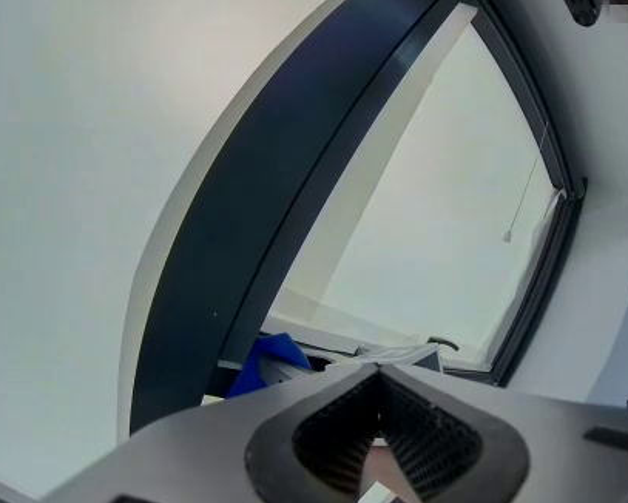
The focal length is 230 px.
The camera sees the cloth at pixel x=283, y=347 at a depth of 253mm.
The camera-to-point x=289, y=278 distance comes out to 350mm.
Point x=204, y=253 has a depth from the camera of 203mm.
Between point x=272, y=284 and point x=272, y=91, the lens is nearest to point x=272, y=91.
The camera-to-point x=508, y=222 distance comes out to 492mm.
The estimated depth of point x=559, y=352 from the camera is 445mm.
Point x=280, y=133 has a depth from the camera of 197mm.
